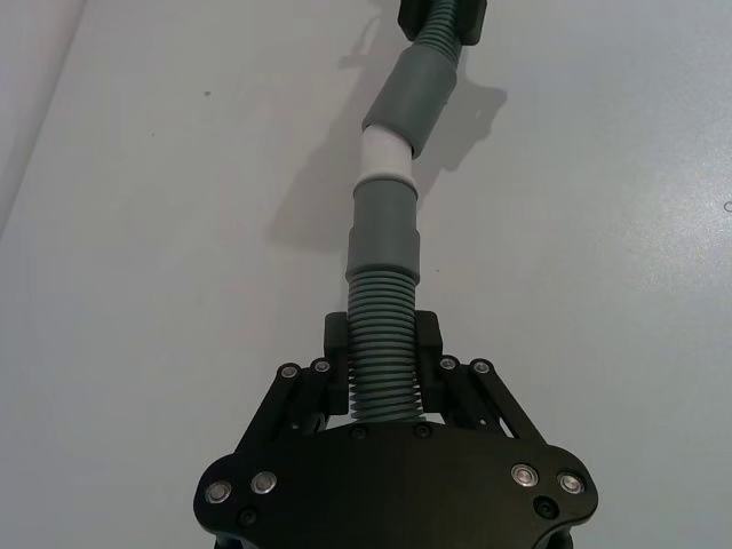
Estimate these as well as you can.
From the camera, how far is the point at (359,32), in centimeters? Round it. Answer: 30
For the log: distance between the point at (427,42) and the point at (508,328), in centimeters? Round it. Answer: 12
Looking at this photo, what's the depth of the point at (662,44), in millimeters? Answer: 250
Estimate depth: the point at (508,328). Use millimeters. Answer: 186
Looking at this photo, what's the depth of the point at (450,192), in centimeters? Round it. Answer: 22
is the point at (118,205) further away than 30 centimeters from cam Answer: No.
